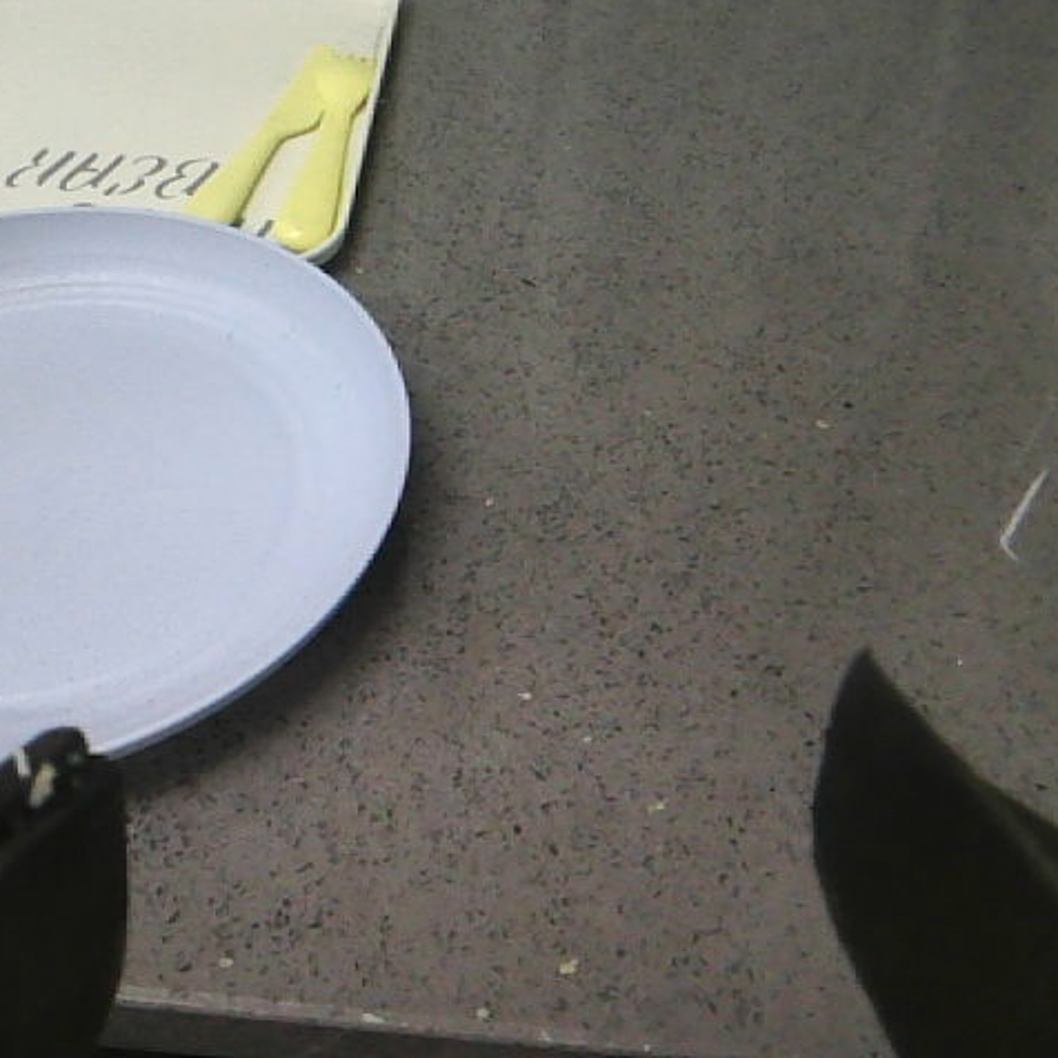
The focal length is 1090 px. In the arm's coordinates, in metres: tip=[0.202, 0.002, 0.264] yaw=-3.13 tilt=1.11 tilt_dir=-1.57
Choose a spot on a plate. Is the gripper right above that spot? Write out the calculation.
Plate: at (74, 458)
Where the gripper would land: below the picture
Offset right in the picture: about -0.123 m
Offset up in the picture: about 0.198 m
Picture right, in the arm's axes = (cos(yaw), sin(yaw)) = (cos(-3.13), sin(-3.13)) = (-1.000, -0.012)
Picture up, in the arm's axes = (-sin(yaw), cos(yaw)) = (0.012, -1.000)
Move = offset right * picture right + offset up * picture up = -0.123 * (-1.000, -0.012) + 0.198 * (0.012, -1.000) = (0.125, -0.197) m
Target = tip + move = (0.202, 0.002) + (0.125, -0.197) = (0.327, -0.195) m
Distance to move = sqrt(0.125^2 + (-0.197)^2) = 0.233 m
Lined up (within 0.02 m)? 0.233 >= 0.02, so no
